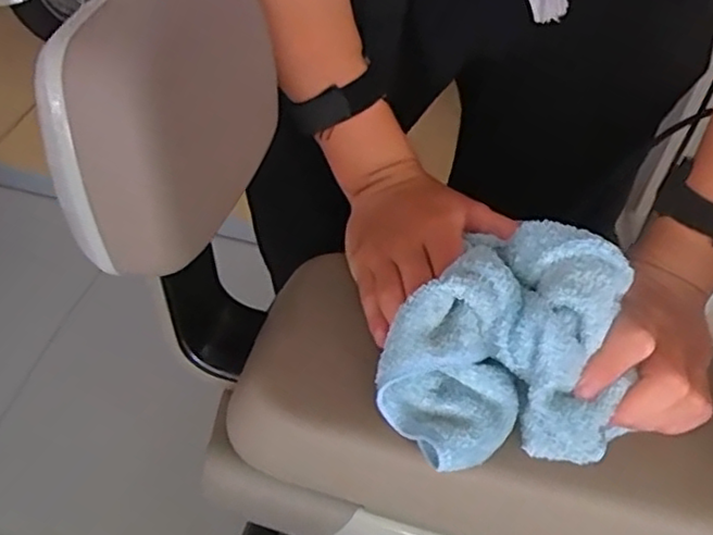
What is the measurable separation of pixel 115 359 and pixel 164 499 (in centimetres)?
29.6

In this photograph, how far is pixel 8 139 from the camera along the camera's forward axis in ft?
4.496

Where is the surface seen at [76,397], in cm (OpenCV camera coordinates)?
(-48.5, 22.5, 114.6)

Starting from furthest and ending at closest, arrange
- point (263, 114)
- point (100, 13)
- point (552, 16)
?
point (552, 16) → point (263, 114) → point (100, 13)

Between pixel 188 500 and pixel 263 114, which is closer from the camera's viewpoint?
pixel 263 114

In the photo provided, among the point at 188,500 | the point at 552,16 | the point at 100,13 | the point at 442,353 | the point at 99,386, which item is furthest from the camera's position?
the point at 188,500

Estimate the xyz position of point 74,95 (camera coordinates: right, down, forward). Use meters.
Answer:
(-0.108, -0.066, 0.254)

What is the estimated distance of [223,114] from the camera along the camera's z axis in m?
0.343

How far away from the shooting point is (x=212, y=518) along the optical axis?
1319mm

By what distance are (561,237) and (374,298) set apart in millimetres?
110

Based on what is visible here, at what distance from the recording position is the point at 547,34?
1.609 ft

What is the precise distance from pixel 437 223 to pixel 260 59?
0.459ft

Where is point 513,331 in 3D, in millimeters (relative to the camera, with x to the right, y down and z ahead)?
(79, 32, 340)

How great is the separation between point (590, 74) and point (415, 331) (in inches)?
11.23

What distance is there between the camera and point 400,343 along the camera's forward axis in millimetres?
327

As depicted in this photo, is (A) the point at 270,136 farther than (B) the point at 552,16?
No

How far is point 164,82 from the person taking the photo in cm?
27.7

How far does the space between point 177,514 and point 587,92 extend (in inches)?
44.00

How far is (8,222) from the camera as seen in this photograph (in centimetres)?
144.1

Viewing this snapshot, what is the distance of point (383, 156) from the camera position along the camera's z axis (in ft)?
1.418

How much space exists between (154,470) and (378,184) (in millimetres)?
1013

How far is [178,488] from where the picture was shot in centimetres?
129.5

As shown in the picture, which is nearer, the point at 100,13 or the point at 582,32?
the point at 100,13
